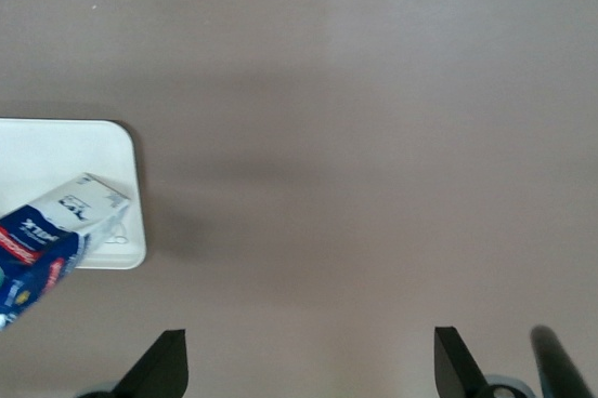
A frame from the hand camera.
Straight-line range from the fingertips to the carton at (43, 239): 0.42 m.
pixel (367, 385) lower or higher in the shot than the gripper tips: Lower.
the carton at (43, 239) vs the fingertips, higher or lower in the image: Higher.
